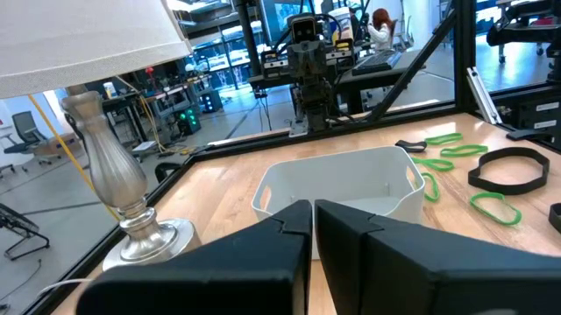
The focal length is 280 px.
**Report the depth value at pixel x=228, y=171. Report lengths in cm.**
69.2 centimeters.

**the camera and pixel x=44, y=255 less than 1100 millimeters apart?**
No.

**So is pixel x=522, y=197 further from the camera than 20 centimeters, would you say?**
Yes.

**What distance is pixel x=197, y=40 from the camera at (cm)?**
468.3 centimeters.

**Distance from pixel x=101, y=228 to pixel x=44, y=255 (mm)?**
413 millimeters.

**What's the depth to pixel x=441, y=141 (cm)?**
56.8 centimeters.

